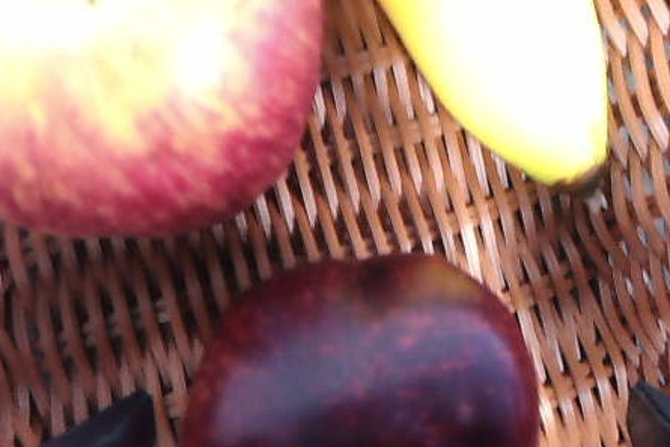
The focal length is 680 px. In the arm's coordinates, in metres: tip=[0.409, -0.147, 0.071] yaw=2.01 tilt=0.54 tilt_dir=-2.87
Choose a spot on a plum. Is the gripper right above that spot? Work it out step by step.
Plum: at (363, 425)
Going straight down, the gripper lands at: (399, 405)
Error right in the image ≈ -0.007 m
Error up in the image ≈ -0.001 m
Image right, in the arm's axes = (cos(yaw), sin(yaw)) = (cos(2.01), sin(2.01)) = (-0.425, 0.905)
Image up, in the arm's axes = (-sin(yaw), cos(yaw)) = (-0.905, -0.425)
Move = error right × image right + error up × image up = -0.007 × (-0.425, 0.905) + (-0.001) × (-0.905, -0.425) = (0.004, -0.006) m
Goal = tip + move = (0.409, -0.147) + (0.004, -0.006) = (0.413, -0.153) m
Distance to move = √(0.004² + (-0.006)²) = 0.007 m
Lined up (within 0.02 m)? 0.007 < 0.02, so yes
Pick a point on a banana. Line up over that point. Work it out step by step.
Banana: at (481, 15)
Going straight down, the gripper lands at: (399, 405)
Error right in the image ≈ 0.017 m
Error up in the image ≈ 0.073 m
Image right, in the arm's axes = (cos(yaw), sin(yaw)) = (cos(2.01), sin(2.01)) = (-0.425, 0.905)
Image up, in the arm's axes = (-sin(yaw), cos(yaw)) = (-0.905, -0.425)
Move = error right × image right + error up × image up = 0.017 × (-0.425, 0.905) + 0.073 × (-0.905, -0.425) = (-0.073, -0.016) m
Goal = tip + move = (0.409, -0.147) + (-0.073, -0.016) = (0.336, -0.163) m
Distance to move = √((-0.073)² + (-0.016)²) = 0.075 m
Already lined up (within 0.02 m)? 0.075 ≥ 0.02, so no
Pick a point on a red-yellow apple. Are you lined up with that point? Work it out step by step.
Red-yellow apple: at (97, 45)
Going straight down, the gripper lands at: (399, 405)
Error right in the image ≈ -0.043 m
Error up in the image ≈ 0.050 m
Image right, in the arm's axes = (cos(yaw), sin(yaw)) = (cos(2.01), sin(2.01)) = (-0.425, 0.905)
Image up, in the arm's axes = (-sin(yaw), cos(yaw)) = (-0.905, -0.425)
Move = error right × image right + error up × image up = -0.043 × (-0.425, 0.905) + 0.050 × (-0.905, -0.425) = (-0.027, -0.060) m
Goal = tip + move = (0.409, -0.147) + (-0.027, -0.060) = (0.382, -0.207) m
Distance to move = √((-0.027)² + (-0.060)²) = 0.066 m
Lined up (within 0.02 m)? 0.066 ≥ 0.02, so no
